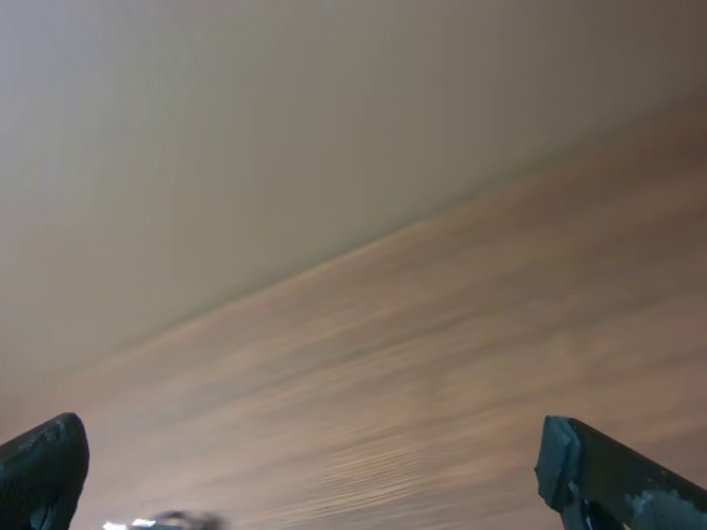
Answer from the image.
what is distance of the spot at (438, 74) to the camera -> 21.8 inches.
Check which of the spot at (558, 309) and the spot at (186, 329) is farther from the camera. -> The spot at (186, 329).
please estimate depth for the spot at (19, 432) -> 26.8 inches.
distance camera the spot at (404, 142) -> 23.3 inches.
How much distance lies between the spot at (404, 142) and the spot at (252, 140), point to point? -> 7.4 inches.
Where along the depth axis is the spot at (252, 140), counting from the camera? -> 23.4 inches.
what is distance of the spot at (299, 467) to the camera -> 14.1 inches.
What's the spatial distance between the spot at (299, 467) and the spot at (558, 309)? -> 9.0 inches.
